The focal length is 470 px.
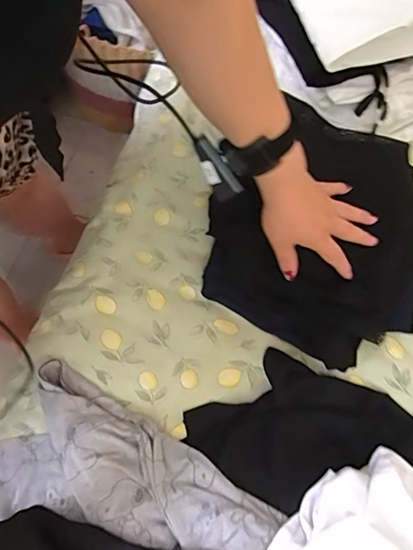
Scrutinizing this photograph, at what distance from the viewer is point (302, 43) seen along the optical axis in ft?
2.076

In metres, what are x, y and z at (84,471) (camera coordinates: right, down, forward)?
(-0.130, 0.209, 0.520)

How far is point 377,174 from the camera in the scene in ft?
2.041

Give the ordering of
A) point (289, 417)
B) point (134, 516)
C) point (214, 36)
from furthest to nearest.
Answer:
point (289, 417)
point (134, 516)
point (214, 36)

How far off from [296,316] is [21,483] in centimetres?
35.6

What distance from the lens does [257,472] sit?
526mm

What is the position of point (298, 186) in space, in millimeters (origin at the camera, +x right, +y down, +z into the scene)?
(95, -92, 483)

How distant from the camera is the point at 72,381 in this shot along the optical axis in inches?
21.90

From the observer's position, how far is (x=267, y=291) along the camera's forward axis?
22.54 inches

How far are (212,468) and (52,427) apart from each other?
0.601 feet

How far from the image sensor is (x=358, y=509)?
19.19 inches

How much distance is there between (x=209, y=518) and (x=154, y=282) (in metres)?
0.274

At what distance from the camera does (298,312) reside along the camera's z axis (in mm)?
568

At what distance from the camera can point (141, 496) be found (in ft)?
1.659

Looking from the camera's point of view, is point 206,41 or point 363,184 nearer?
point 206,41

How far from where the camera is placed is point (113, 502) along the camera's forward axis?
0.503 m

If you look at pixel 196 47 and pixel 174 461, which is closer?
pixel 196 47

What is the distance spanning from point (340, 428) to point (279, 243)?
228mm

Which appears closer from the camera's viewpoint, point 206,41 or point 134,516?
point 206,41

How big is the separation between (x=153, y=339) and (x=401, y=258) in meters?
0.321

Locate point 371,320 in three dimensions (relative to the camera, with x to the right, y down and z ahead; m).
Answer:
(0.191, 0.051, 0.553)

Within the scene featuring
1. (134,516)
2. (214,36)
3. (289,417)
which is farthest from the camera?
(289,417)

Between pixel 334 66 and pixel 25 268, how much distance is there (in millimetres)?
929
